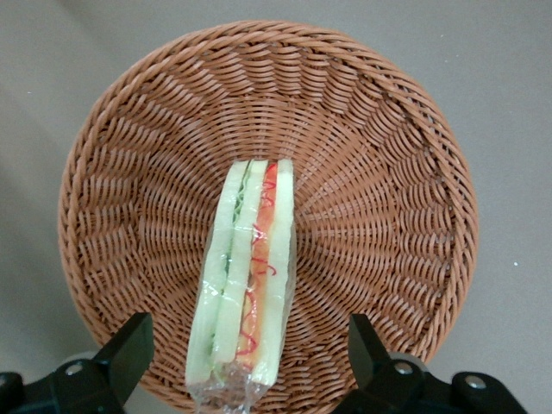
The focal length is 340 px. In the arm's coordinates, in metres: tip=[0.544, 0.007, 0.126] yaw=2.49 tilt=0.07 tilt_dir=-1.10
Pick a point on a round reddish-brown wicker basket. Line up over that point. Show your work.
Round reddish-brown wicker basket: pixel (388, 172)
Going straight down, the gripper lands at: (258, 301)
Gap right in the picture ≈ 0.093 m
Gap up in the picture ≈ 0.068 m
Picture right, in the arm's axes = (cos(yaw), sin(yaw)) = (cos(2.49), sin(2.49)) = (-0.795, 0.606)
Picture up, in the arm's axes = (-sin(yaw), cos(yaw)) = (-0.606, -0.795)
Move = gap right × picture right + gap up × picture up = 0.093 × (-0.795, 0.606) + 0.068 × (-0.606, -0.795) = (-0.115, 0.002) m
New position = tip + move = (0.544, 0.007) + (-0.115, 0.002) = (0.429, 0.009) m
Length of the move = √((-0.115)² + 0.002²) = 0.115 m
Lined up before moving (within 0.02 m)? 0.115 ≥ 0.02, so no
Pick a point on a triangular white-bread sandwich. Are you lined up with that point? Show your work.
Triangular white-bread sandwich: pixel (247, 285)
Going straight down, the gripper lands at: (258, 301)
Gap right in the picture ≈ -0.007 m
Gap up in the picture ≈ 0.006 m
Picture right, in the arm's axes = (cos(yaw), sin(yaw)) = (cos(2.49), sin(2.49)) = (-0.795, 0.606)
Picture up, in the arm's axes = (-sin(yaw), cos(yaw)) = (-0.606, -0.795)
Move = gap right × picture right + gap up × picture up = -0.007 × (-0.795, 0.606) + 0.006 × (-0.606, -0.795) = (0.002, -0.009) m
New position = tip + move = (0.544, 0.007) + (0.002, -0.009) = (0.546, -0.002) m
Length of the move = √(0.002² + (-0.009)²) = 0.009 m
Lined up (within 0.02 m)? 0.009 < 0.02, so yes
